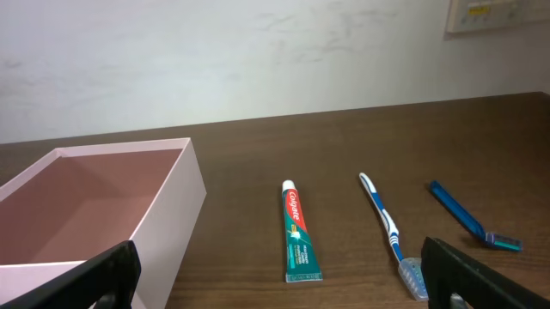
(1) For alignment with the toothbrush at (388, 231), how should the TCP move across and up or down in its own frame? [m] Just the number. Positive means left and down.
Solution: [-0.123, 0.128]
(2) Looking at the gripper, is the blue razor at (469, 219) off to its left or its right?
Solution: right
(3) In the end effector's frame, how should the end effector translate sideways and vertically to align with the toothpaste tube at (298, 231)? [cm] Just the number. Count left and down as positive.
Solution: [-2.7, 13.1]
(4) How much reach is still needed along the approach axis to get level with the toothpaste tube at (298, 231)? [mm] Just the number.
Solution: 168
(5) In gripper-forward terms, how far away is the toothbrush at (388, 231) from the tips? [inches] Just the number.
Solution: 6.5
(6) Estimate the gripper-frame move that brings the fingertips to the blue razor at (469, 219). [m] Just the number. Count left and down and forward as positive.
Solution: [-0.215, 0.120, 0.175]
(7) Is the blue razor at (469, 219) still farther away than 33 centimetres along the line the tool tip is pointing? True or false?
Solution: False
